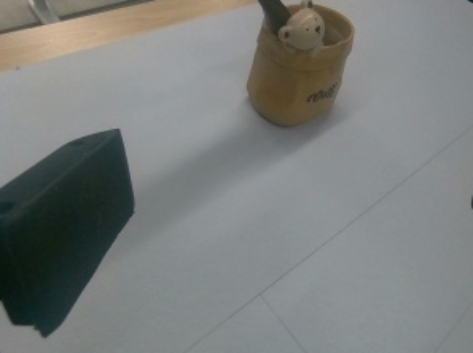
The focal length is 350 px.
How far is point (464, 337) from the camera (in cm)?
21.5
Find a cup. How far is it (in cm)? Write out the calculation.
Pixel: (295, 78)
Endpoints: (255, 54), (342, 76)
Size in the image = √((342 - 255)² + (76 - 54)²) = 90 px
Real size ≈ 7.5 cm
Distance from the camera = focal length · real size / size in the image = 350 · 7.5 / 90 = 29.2 cm
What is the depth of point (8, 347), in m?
0.179
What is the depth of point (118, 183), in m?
0.081
